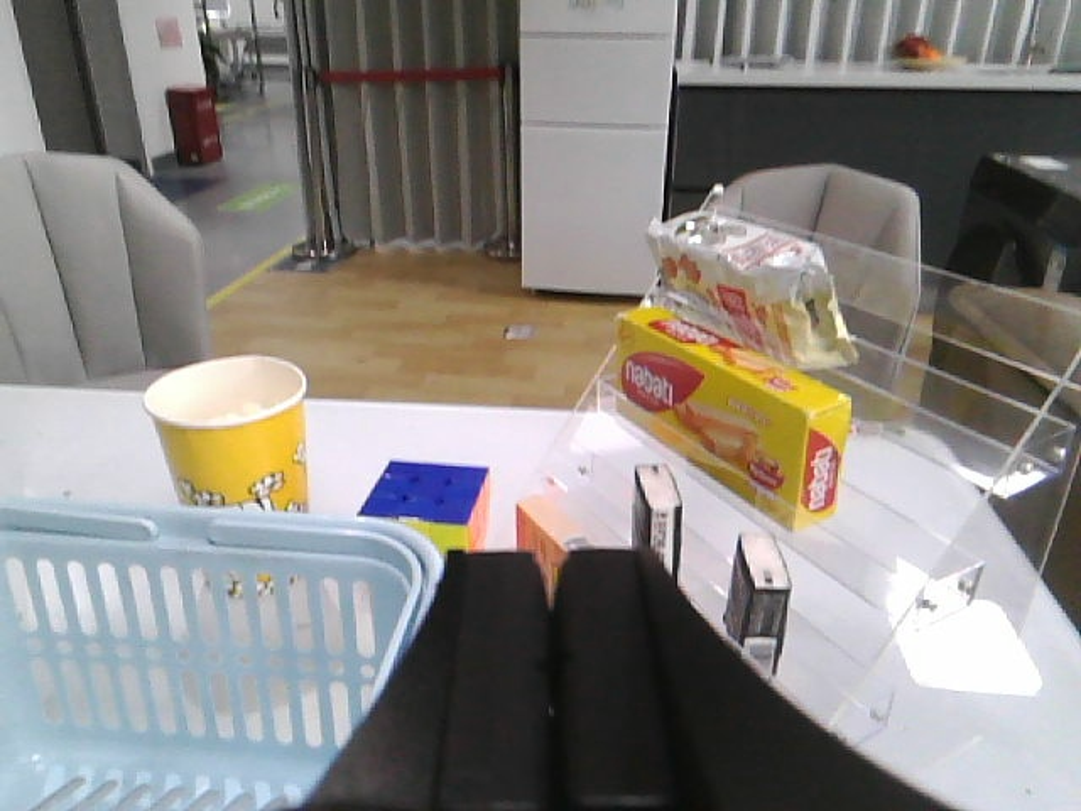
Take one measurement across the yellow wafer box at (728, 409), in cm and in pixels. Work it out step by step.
Physical size: about 8.9 cm
Edges: (701, 465), (758, 351)
Size in pixels = sqrt((758 - 701)^2 + (465 - 351)^2) = 127 px
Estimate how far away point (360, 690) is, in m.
0.50
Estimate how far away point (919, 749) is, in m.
0.56
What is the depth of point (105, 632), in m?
0.50
